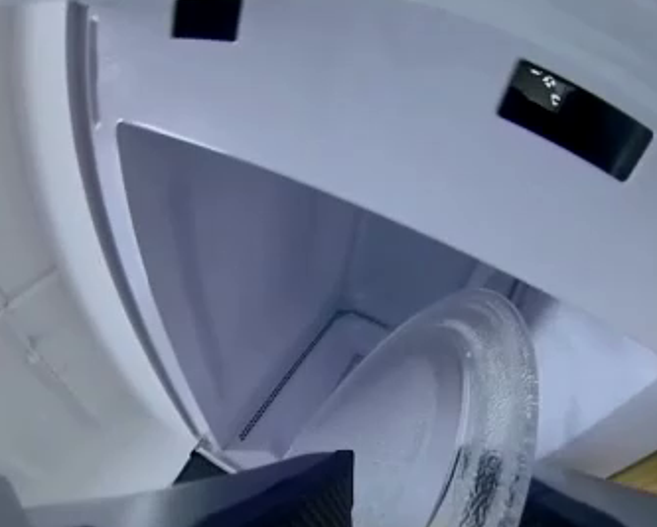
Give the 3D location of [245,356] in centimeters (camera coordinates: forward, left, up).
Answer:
(25.5, 7.4, -7.8)

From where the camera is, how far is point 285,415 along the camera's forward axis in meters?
0.311

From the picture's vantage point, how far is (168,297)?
0.523ft

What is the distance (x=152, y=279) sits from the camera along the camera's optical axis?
0.145m

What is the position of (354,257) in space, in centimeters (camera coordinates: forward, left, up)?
(38.6, -3.2, 0.8)

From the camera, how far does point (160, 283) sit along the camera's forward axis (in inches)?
5.94

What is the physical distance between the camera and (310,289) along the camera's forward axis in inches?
13.08

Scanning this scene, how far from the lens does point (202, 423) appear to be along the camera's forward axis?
0.231 metres

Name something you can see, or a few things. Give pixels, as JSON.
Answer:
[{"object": "plate", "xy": [437, 472]}]

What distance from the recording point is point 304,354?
0.376 m

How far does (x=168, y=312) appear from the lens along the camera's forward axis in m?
0.162
